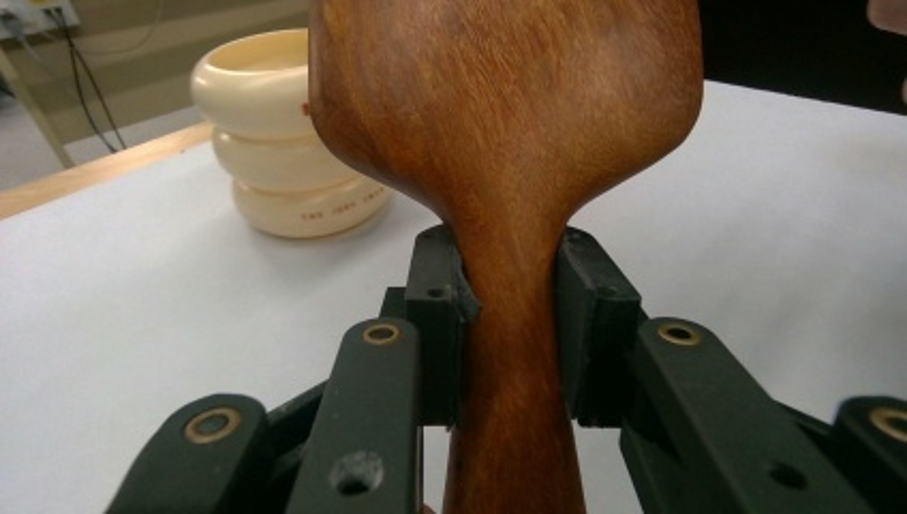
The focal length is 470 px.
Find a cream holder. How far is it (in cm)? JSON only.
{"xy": [304, 198], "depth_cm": 26.3}
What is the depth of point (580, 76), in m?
0.082
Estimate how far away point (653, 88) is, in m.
0.084
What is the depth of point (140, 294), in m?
0.255
